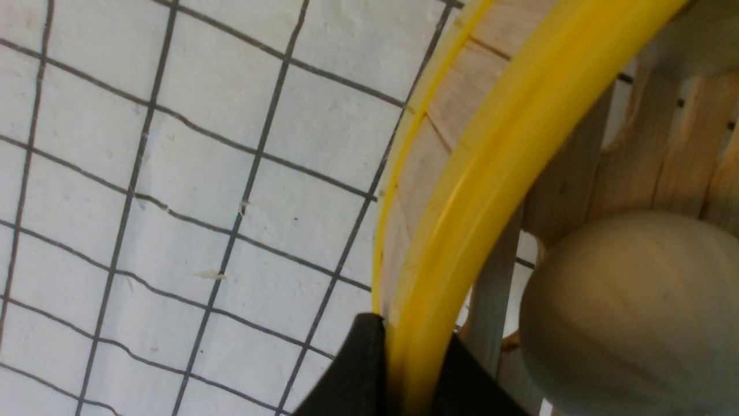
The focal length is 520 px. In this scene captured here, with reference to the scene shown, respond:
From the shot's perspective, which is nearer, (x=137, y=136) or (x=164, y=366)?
(x=137, y=136)

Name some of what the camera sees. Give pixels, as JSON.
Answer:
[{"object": "bun", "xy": [629, 306]}]

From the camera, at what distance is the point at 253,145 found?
0.214m

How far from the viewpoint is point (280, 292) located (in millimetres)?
238

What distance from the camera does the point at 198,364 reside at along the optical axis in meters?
0.257

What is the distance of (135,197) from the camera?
231 mm

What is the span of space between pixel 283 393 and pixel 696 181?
0.664 feet

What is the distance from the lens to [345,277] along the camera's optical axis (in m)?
0.232

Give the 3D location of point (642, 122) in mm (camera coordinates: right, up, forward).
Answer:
(59, 21, 119)

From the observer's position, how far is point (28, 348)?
10.57 inches

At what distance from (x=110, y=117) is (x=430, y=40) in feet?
0.446

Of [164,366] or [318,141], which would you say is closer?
[318,141]

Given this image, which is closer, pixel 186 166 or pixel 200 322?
pixel 186 166

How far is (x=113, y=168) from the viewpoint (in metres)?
0.227

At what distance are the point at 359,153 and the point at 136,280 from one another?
12.4 cm

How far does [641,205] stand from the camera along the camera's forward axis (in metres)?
0.128

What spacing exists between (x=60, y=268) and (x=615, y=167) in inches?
9.64

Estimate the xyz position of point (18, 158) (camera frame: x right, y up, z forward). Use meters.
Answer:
(-0.160, 0.026, 0.233)
